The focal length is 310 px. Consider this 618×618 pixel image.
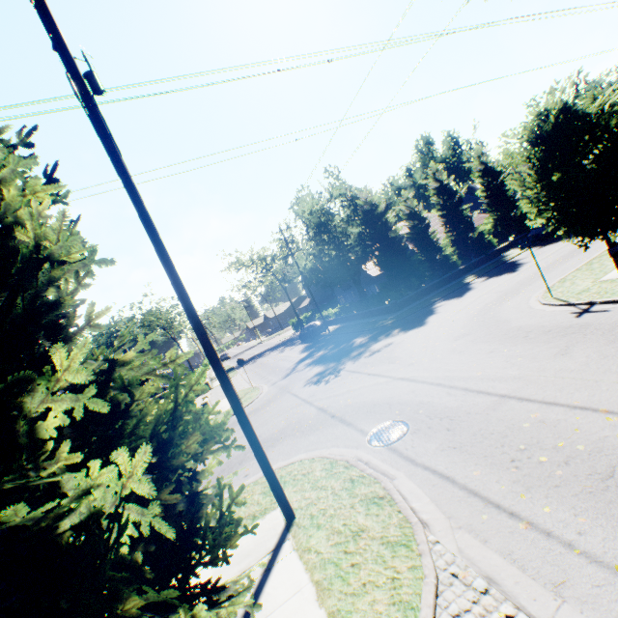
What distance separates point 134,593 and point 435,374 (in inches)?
375

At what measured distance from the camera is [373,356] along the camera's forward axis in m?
15.6

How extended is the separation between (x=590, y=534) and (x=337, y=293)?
167 ft

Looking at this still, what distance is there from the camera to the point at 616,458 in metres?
4.40

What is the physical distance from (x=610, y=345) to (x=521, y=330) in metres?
3.06

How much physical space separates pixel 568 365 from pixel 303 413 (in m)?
8.46

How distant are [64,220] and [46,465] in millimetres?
2585

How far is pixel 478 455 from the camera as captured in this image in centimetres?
569

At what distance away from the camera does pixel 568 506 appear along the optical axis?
405 centimetres

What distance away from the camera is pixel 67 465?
2.94 m

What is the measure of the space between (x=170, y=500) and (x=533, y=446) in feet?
18.7

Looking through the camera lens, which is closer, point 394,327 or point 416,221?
point 394,327

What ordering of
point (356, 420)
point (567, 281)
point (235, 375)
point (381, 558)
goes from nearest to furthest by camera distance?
point (381, 558), point (356, 420), point (567, 281), point (235, 375)

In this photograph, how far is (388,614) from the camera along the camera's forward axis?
12.2 feet

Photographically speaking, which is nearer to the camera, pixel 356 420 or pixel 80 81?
pixel 80 81

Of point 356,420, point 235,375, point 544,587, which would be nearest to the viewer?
point 544,587

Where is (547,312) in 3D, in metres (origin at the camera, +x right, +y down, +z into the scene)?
(8.27, 0.12, 10.70)

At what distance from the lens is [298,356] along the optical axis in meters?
26.6

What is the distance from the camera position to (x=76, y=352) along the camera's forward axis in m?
2.85

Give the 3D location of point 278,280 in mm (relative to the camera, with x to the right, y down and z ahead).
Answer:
(-5313, -4975, 53969)

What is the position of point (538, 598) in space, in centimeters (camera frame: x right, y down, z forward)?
(243, 307, 328)

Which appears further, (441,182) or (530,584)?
(441,182)

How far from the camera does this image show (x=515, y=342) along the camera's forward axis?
9609 millimetres
